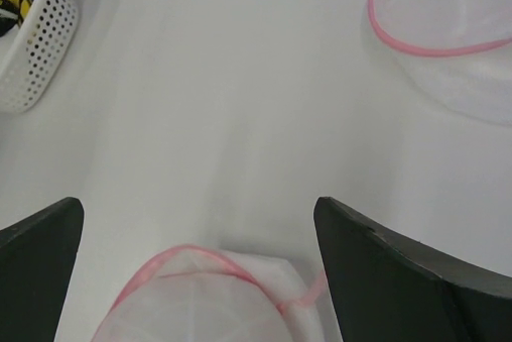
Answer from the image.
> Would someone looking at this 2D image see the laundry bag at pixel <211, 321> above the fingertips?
No.
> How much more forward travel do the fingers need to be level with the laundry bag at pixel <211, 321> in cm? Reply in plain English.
Around 1.0 cm to go.
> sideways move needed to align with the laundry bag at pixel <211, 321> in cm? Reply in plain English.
Something like 0.6 cm to the right.
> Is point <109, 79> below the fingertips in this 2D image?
No.
